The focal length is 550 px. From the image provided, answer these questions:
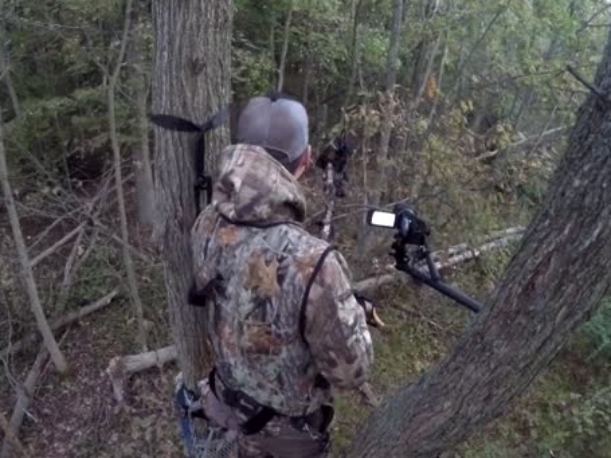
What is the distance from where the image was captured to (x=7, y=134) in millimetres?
6796

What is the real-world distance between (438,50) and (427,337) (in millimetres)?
3608

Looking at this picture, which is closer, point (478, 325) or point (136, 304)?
point (478, 325)

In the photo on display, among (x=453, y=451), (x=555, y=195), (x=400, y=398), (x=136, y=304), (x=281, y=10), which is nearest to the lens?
(x=555, y=195)

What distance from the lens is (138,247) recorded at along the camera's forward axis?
743 cm

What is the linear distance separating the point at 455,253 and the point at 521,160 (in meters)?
1.33

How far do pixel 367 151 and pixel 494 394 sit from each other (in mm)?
4264

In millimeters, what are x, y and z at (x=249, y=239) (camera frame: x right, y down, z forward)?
(-241, 46, 2329)

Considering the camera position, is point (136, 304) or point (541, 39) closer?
point (136, 304)

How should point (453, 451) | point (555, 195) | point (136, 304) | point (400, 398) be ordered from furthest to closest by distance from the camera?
1. point (136, 304)
2. point (453, 451)
3. point (400, 398)
4. point (555, 195)

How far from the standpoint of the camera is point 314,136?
28.8 feet

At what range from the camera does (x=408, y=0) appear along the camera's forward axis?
7056 millimetres

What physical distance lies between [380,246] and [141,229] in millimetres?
3709

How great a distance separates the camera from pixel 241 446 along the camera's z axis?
3030mm

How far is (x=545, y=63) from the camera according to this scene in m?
6.69

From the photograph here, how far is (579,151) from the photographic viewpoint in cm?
206

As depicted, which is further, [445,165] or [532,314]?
[445,165]

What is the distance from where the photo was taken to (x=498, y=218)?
24.2 ft

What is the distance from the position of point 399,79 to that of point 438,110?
2243mm

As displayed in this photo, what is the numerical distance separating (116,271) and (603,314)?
5750 millimetres

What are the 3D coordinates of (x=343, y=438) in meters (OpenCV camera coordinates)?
(0.35, 1.94, 5.13)

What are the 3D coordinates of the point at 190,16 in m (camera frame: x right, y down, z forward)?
(-0.55, -1.01, 2.58)

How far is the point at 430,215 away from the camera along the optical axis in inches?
263
